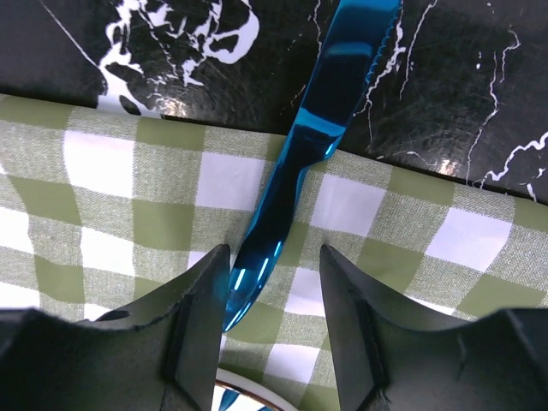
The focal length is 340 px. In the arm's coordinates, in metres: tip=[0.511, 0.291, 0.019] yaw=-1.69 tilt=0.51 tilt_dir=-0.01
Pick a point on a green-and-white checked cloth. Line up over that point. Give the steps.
Green-and-white checked cloth: pixel (115, 200)
Where the gripper would land: (273, 252)
Gap right in the picture ≈ -0.064 m
Gap up in the picture ≈ 0.026 m
Picture right, in the arm's axes = (cos(yaw), sin(yaw)) = (cos(-1.69), sin(-1.69)) = (-0.119, -0.993)
Picture up, in the arm's axes = (-sin(yaw), cos(yaw)) = (0.993, -0.119)
Move = gap right × picture right + gap up × picture up = -0.064 × (-0.119, -0.993) + 0.026 × (0.993, -0.119) = (0.033, 0.060) m
New position = tip + move = (0.511, 0.291) + (0.033, 0.060) = (0.544, 0.351) m
Length of the move = √(0.033² + 0.060²) = 0.068 m
Lined up before moving (within 0.02 m)? 0.068 ≥ 0.02, so no
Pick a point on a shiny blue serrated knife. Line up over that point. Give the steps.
Shiny blue serrated knife: pixel (362, 23)
Where the gripper would land: (273, 252)
Gap right in the picture ≈ 0.032 m
Gap up in the picture ≈ 0.089 m
Picture right, in the arm's axes = (cos(yaw), sin(yaw)) = (cos(-1.69), sin(-1.69)) = (-0.119, -0.993)
Picture up, in the arm's axes = (-sin(yaw), cos(yaw)) = (0.993, -0.119)
Move = gap right × picture right + gap up × picture up = 0.032 × (-0.119, -0.993) + 0.089 × (0.993, -0.119) = (0.085, -0.042) m
New position = tip + move = (0.511, 0.291) + (0.085, -0.042) = (0.596, 0.249) m
Length of the move = √(0.085² + (-0.042)²) = 0.095 m
Lined up before moving (within 0.02 m)? 0.095 ≥ 0.02, so no
